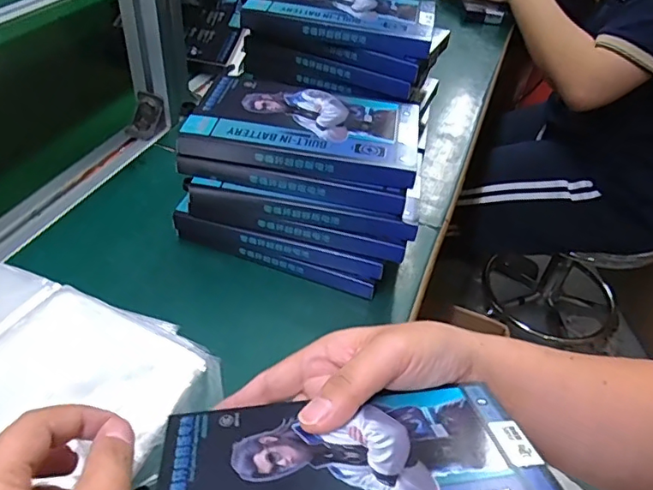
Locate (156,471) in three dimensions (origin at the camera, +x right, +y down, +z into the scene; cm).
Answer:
(-7.4, 9.9, 22.9)

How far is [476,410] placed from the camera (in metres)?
0.258

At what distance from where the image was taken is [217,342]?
1.168 feet

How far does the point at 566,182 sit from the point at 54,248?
2.736 ft

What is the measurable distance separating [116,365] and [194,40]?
46.9cm

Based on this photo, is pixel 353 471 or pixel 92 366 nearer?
pixel 353 471

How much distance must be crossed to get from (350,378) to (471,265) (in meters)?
1.240

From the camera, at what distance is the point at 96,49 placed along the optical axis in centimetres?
73.0

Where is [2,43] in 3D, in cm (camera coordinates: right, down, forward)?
(-41.6, -25.9, 67.6)

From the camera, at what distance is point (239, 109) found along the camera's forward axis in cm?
38.8

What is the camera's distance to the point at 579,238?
993 mm

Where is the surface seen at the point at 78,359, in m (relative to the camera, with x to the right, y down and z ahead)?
(-0.152, 0.070, 0.322)

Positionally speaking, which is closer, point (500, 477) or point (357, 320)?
point (500, 477)

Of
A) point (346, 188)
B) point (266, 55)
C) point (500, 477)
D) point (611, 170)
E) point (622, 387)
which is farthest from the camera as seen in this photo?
point (611, 170)

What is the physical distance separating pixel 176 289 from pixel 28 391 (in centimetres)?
11.9

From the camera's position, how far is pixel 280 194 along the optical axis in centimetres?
37.2

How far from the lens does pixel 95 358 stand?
32.5 cm

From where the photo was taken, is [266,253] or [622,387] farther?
[266,253]

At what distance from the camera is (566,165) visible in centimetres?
94.4

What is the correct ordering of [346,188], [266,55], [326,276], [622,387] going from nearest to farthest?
1. [622,387]
2. [346,188]
3. [326,276]
4. [266,55]

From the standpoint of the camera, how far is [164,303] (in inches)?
14.95

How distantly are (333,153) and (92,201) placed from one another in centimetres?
23.4
